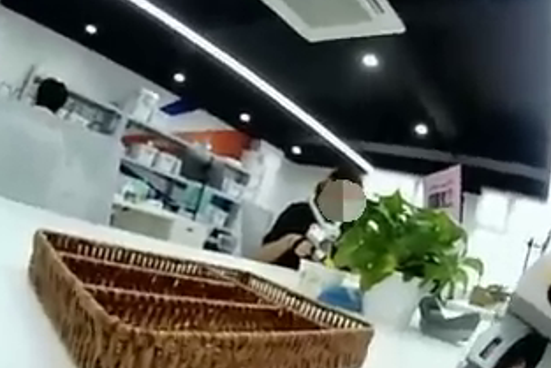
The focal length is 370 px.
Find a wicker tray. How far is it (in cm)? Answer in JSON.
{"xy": [171, 305], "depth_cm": 30.3}
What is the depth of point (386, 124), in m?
4.383
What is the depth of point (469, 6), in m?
2.072
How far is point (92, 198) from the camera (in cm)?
96.4
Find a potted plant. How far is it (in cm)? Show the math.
Location: (407, 249)
Opposite edges: (360, 282), (451, 219)
Size in the image = sqrt((451 - 360)^2 + (282 - 219)^2) = 111 px
Real size: about 25.6 cm
Distance = focal length * real size / size in the image = 370 * 25.6 / 111 = 85.3 cm
